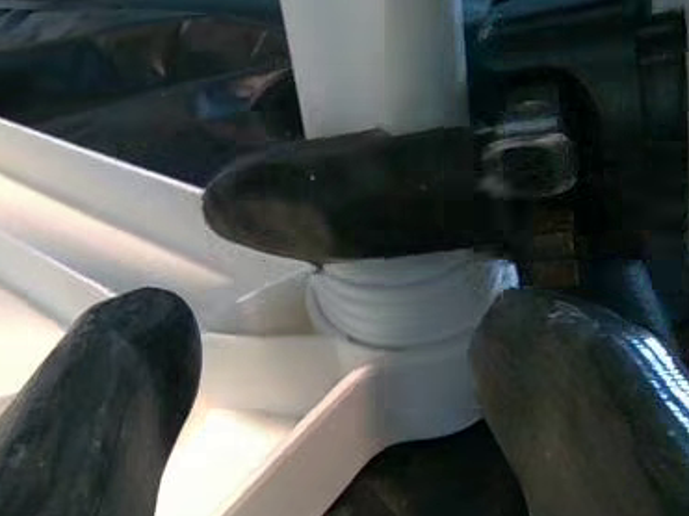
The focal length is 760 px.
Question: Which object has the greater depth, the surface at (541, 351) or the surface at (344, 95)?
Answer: the surface at (344, 95)

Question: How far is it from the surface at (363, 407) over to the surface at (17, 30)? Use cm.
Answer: 36.3 cm

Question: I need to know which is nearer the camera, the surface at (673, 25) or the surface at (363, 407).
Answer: the surface at (673, 25)

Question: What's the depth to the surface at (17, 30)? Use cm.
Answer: 42.2 cm

